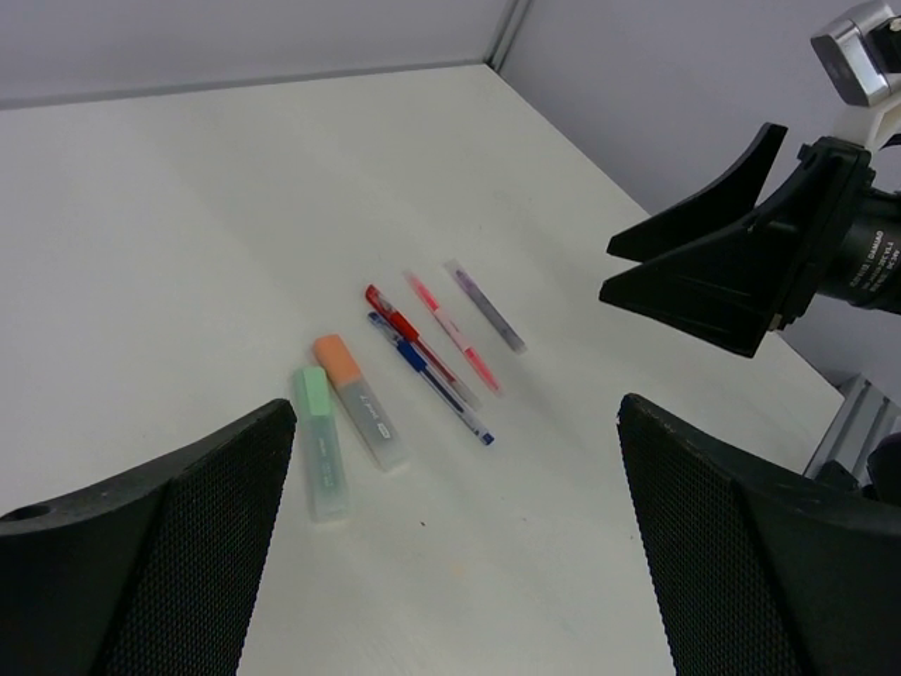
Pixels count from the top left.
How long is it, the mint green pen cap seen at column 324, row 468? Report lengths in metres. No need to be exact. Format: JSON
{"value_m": 0.12}
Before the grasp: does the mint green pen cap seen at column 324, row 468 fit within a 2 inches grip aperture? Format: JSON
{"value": true}
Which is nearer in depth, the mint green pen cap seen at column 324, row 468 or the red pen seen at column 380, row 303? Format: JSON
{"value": "mint green pen cap"}
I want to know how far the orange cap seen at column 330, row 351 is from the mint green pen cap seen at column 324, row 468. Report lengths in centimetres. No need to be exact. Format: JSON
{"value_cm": 9}
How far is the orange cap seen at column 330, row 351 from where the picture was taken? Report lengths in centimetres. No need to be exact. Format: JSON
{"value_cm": 43}
